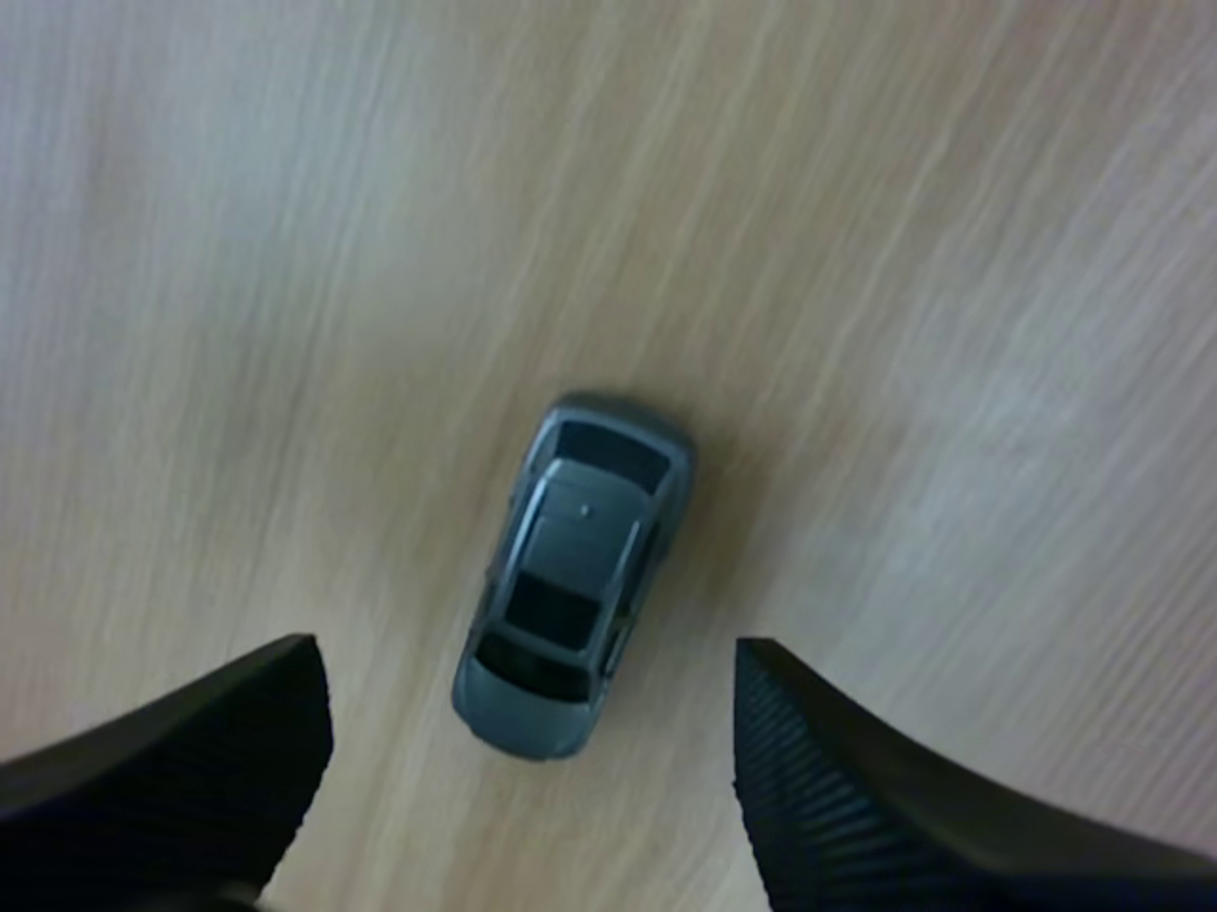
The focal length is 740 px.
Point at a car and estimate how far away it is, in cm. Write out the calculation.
Pixel: (601, 489)
Edge pixels: (497, 548), (641, 606)
Apparent size = √((641 - 497)² + (606 - 548)²) = 155 px
Physical size ≈ 2.5 cm
Depth = focal length · physical size / apparent size = 740 · 2.5 / 155 = 11.9 cm
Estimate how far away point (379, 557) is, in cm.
14.0
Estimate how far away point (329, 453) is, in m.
0.134
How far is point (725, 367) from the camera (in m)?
0.123
